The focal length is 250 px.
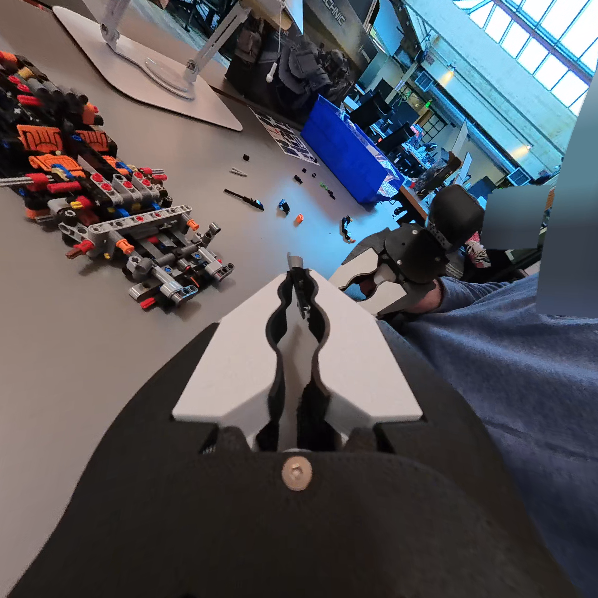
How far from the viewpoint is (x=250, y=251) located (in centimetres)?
29.0

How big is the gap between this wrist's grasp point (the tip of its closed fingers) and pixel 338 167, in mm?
641

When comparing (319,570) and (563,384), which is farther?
(563,384)

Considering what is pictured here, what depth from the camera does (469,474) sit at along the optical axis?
5.2 cm

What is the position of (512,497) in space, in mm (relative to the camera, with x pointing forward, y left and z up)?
(49, -42, -39)

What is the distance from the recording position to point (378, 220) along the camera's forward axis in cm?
71.6

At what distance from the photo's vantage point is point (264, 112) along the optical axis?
629mm

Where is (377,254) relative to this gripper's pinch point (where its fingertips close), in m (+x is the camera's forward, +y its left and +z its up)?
(0.138, -0.090, 0.036)

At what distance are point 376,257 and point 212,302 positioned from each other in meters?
0.185

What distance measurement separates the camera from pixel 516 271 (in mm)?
1559

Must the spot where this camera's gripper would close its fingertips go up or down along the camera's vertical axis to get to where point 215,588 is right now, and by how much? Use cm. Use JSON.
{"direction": "down", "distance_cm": 5.8}

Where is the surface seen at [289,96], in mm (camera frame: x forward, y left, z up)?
(668, 26, 538)

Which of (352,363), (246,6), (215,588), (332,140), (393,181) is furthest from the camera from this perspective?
(393,181)

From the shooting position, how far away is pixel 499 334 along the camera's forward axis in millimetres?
232

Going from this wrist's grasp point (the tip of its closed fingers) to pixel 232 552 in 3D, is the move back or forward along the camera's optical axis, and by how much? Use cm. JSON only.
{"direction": "back", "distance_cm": 11.2}

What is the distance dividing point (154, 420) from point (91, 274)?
15.9cm

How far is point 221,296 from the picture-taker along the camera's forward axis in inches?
9.00

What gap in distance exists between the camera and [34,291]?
14.7 cm

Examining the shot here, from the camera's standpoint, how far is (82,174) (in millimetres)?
179

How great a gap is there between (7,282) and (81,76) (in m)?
0.286

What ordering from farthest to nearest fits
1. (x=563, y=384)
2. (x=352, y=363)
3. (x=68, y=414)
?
(x=563, y=384)
(x=68, y=414)
(x=352, y=363)

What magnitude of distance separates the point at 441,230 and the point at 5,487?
0.328m

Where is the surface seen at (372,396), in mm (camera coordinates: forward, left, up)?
(68, -20, -26)

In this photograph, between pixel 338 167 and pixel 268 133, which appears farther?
pixel 338 167

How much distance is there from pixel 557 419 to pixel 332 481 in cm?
20.7

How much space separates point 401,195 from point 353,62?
1247mm
